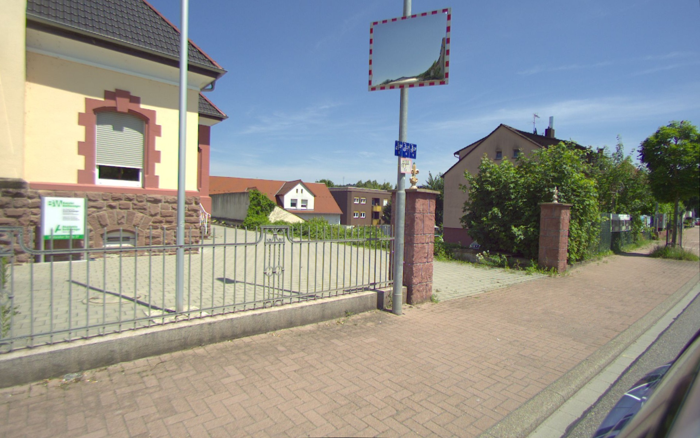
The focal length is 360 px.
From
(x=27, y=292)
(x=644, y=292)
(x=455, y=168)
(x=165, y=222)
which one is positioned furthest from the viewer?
(x=455, y=168)

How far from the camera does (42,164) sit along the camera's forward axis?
9.17 metres

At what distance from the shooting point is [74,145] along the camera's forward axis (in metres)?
9.58

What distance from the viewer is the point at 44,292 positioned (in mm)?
5607

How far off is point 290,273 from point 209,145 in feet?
38.1

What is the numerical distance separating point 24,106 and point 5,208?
243 cm

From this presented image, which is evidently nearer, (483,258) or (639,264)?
(483,258)

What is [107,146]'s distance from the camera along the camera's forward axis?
1021cm

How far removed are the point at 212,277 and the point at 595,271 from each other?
962cm

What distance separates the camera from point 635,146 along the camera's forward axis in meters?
16.9

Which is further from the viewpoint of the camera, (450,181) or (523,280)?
(450,181)

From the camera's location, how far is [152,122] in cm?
1076

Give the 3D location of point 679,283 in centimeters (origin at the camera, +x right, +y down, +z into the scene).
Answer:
(753, 150, 817)

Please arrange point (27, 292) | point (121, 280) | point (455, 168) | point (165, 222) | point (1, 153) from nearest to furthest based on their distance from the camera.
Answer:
point (27, 292) → point (121, 280) → point (1, 153) → point (165, 222) → point (455, 168)

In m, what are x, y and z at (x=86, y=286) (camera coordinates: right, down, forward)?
(-4.33, 1.15, 6.05)

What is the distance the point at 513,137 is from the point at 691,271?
27724mm

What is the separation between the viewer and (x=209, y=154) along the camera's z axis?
57.1 ft

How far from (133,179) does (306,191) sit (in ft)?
112

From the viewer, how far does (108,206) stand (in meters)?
9.98

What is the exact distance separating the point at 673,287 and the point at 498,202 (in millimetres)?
4786

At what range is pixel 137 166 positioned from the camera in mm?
10725

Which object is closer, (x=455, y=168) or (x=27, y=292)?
(x=27, y=292)

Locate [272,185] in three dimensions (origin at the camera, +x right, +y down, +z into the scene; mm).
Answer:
(-9414, -3589, 46755)
